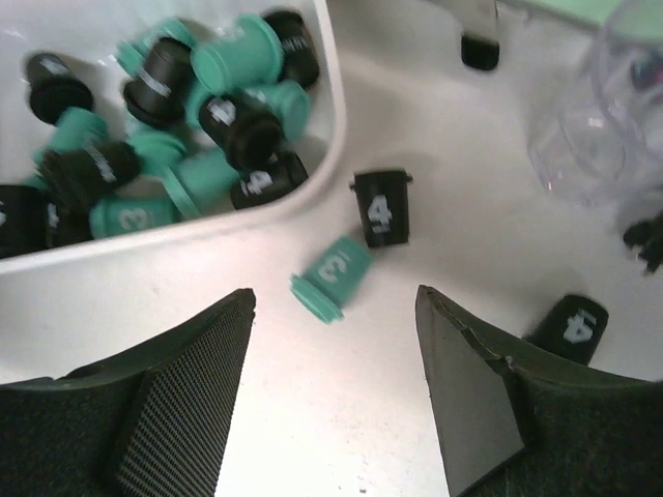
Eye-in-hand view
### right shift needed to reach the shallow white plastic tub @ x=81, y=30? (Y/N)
N

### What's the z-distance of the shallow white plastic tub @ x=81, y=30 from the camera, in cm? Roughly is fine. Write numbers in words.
Twenty-five centimetres

